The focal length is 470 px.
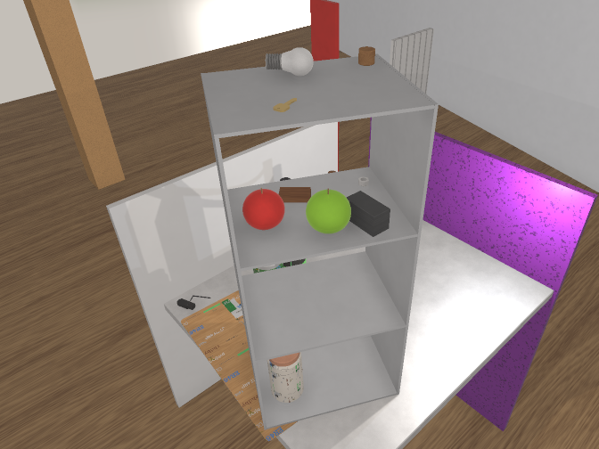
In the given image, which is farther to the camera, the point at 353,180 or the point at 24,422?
the point at 24,422

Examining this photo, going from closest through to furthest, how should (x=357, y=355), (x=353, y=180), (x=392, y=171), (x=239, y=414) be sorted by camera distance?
(x=392, y=171)
(x=353, y=180)
(x=357, y=355)
(x=239, y=414)

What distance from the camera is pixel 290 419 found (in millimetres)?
1043

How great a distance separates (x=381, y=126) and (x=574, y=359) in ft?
5.545

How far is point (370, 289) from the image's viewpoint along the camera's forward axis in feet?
3.364

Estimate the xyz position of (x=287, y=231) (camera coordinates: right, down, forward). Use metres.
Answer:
(-0.021, 0.011, 0.824)

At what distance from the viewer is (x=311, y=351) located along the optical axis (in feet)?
3.891

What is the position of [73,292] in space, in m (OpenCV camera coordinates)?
(-1.152, 0.348, 2.478)

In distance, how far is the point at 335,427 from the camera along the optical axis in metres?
1.029

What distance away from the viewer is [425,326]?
1.237 meters

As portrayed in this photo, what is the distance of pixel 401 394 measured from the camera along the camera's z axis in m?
1.083

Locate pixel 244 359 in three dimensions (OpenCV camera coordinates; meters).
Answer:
(-0.136, 0.335, 1.185)

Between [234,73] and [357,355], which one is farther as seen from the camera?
[357,355]

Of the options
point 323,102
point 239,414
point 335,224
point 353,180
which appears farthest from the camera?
point 239,414

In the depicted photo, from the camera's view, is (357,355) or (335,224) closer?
(335,224)

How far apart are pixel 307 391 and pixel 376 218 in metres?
0.519

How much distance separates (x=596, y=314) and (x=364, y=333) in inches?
70.50

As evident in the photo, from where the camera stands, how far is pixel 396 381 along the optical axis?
1070mm

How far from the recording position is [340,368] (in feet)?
3.744

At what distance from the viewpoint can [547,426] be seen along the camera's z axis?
5.756ft

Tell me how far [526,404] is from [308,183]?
1.476m

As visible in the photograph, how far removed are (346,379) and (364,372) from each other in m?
0.047

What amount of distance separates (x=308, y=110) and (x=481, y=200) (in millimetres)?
897
